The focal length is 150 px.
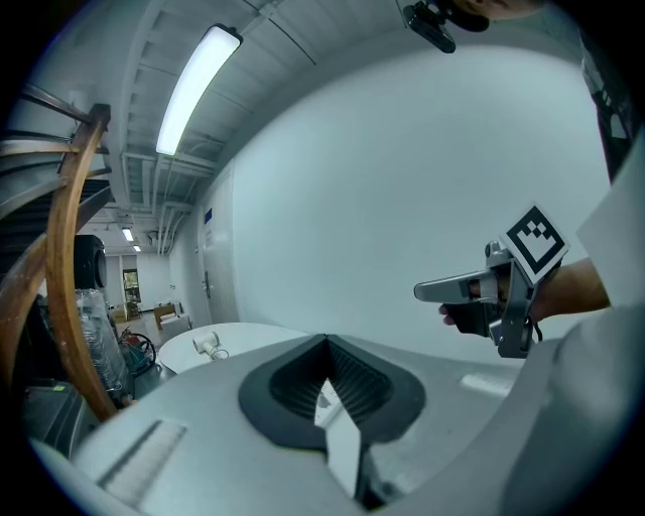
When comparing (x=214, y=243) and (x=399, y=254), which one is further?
(x=214, y=243)

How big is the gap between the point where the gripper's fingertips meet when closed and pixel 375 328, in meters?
0.515

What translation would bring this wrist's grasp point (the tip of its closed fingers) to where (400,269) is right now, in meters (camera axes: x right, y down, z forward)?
(0.249, -0.018, 0.382)

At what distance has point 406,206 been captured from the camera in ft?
1.533

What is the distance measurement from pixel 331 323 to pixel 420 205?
1.913 feet

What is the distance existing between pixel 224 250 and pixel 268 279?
656 mm

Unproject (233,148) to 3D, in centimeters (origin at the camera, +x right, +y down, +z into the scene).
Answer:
(-85.8, -103.4, 111.1)

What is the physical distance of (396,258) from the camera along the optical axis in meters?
0.497

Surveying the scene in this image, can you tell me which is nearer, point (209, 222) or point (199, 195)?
point (209, 222)

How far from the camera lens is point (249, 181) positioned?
942mm

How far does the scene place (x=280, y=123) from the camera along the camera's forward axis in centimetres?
77.3

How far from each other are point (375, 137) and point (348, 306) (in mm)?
695

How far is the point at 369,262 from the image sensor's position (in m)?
0.548

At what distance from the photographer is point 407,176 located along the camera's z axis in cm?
45.5

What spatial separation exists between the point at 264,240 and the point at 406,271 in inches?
29.57

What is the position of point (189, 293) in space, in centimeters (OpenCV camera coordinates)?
(-239.9, 61.2, 215.1)

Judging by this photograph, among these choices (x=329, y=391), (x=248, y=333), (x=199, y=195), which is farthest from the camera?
(x=199, y=195)

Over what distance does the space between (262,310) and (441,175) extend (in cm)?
111.7

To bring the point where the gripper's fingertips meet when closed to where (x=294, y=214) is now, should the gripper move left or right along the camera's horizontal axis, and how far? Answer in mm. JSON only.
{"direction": "left", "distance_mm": 158}

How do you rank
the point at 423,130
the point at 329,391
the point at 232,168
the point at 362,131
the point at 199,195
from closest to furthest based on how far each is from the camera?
the point at 329,391
the point at 423,130
the point at 362,131
the point at 232,168
the point at 199,195

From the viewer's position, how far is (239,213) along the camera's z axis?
1011 millimetres

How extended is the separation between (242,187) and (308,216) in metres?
0.704

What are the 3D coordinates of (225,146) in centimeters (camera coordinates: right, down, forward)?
(-106.1, -119.7, 122.7)

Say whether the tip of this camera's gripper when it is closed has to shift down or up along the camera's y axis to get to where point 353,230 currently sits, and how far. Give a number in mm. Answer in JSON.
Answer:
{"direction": "up", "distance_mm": 165}

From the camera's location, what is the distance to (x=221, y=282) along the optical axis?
4.094 feet

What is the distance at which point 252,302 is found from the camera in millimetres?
966

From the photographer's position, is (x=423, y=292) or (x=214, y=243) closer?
(x=423, y=292)
